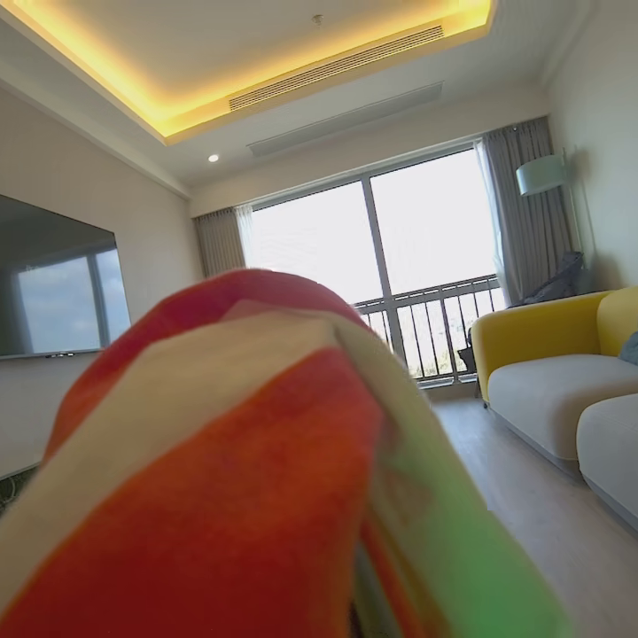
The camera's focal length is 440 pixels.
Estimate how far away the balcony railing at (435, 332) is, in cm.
331.9
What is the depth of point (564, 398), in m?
1.485
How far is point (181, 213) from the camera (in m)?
3.595
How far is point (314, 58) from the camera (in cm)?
264.8
